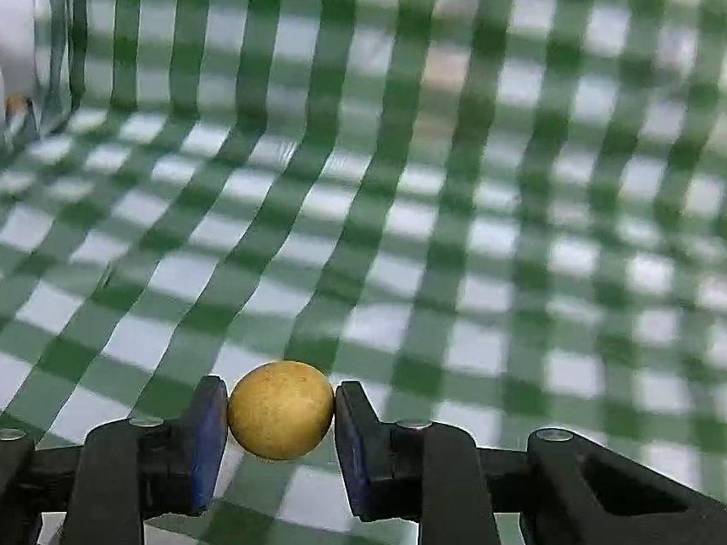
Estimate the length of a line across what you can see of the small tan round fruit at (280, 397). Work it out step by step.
Actual size ≈ 2.3 cm
Opposite edges: (280, 360), (280, 460)
Apparent size = 460 - 360 = 100 px
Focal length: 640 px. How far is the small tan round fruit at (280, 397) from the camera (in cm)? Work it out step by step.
Depth = focal length * actual size / apparent size = 640 * 2.3 / 100 = 14.7 cm
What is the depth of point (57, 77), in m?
0.519
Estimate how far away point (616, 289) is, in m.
0.406
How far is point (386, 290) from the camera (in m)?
0.401
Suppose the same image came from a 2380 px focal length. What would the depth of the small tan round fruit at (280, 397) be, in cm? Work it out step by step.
Depth = focal length * actual size / apparent size = 2380 * 2.3 / 100 = 54.7 cm
